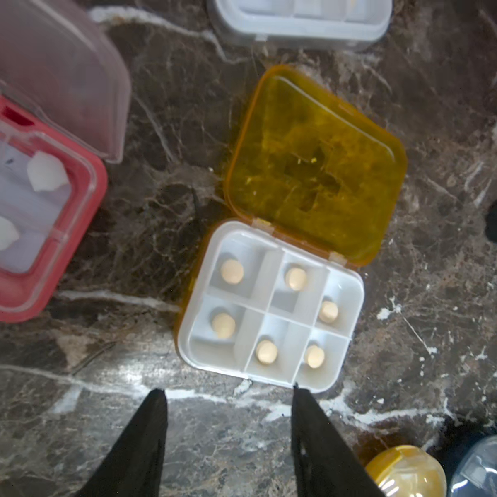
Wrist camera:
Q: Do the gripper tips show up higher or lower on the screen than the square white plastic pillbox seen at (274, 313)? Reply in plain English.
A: The gripper tips are lower in the photo.
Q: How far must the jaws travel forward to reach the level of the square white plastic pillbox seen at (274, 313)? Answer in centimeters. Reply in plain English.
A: The axial distance from the jaws to the square white plastic pillbox seen at (274, 313) is 4.6 centimeters.
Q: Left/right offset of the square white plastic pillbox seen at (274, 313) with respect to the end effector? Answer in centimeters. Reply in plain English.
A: The off-center distance of the square white plastic pillbox seen at (274, 313) from the gripper centerline is 2.3 centimeters right.
